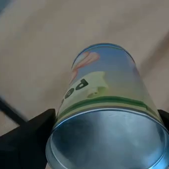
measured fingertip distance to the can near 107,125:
1.9 cm
